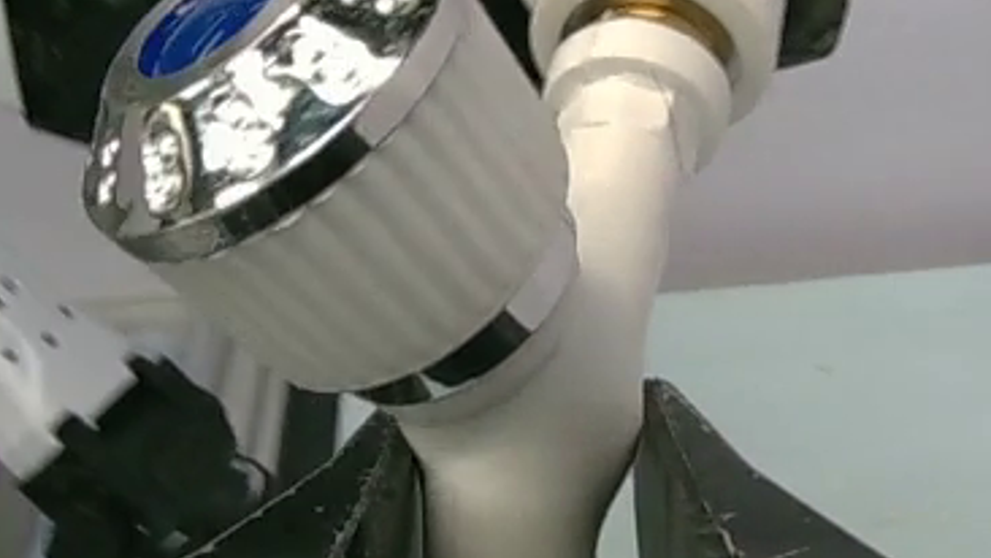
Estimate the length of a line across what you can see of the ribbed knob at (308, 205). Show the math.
Real size ≈ 3.7 cm
Endpoints: (203, 311), (488, 26)
Size in pixels = √((488 - 203)² + (311 - 26)²) = 403 px
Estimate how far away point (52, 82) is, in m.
0.33
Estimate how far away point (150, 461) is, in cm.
47.0
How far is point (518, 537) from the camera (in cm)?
11.8
